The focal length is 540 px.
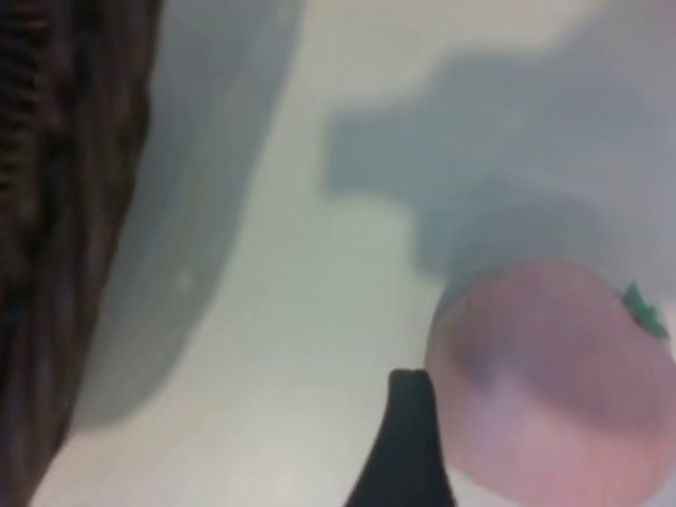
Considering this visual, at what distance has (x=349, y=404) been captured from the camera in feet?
0.616

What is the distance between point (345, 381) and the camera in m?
0.187

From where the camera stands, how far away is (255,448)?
0.190 metres

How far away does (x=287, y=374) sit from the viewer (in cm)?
18.7

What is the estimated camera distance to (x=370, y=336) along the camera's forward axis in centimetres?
18.4

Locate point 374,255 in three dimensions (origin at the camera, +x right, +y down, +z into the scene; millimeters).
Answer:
(11, 4, 181)

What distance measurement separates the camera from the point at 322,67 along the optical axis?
176 mm

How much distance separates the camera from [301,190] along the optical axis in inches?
7.10

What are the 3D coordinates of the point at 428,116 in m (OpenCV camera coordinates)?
(0.028, -0.041, 0.176)

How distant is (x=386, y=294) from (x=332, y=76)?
74mm

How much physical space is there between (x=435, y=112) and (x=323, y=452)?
0.122 metres

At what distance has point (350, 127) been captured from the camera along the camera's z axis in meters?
0.177

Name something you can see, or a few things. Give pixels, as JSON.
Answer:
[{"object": "basket wall", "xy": [53, 210]}]
